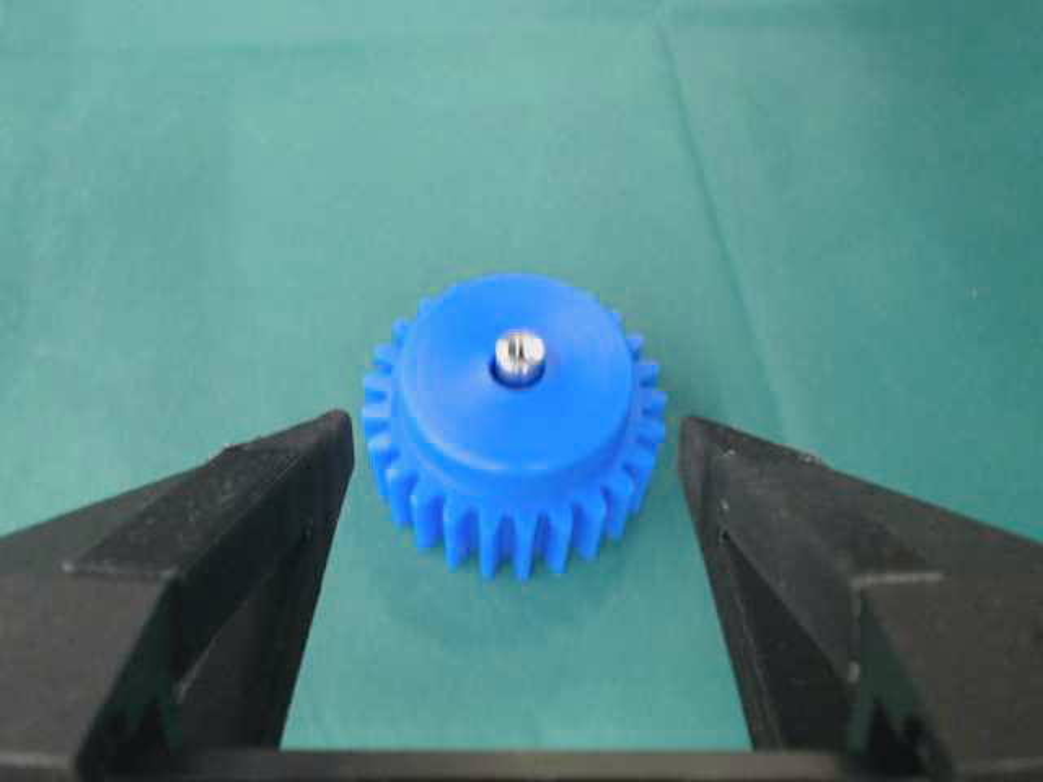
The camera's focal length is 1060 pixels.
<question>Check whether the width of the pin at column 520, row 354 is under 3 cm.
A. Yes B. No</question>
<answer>A</answer>
